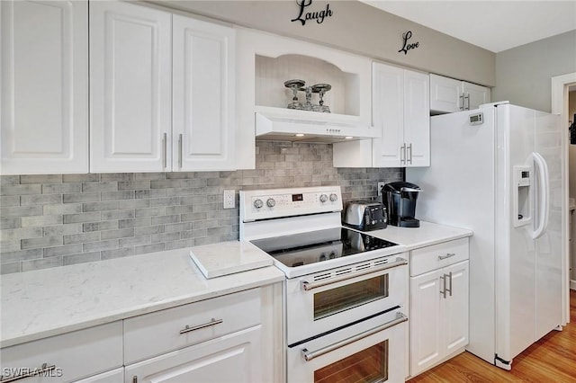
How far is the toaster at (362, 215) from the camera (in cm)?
216.2
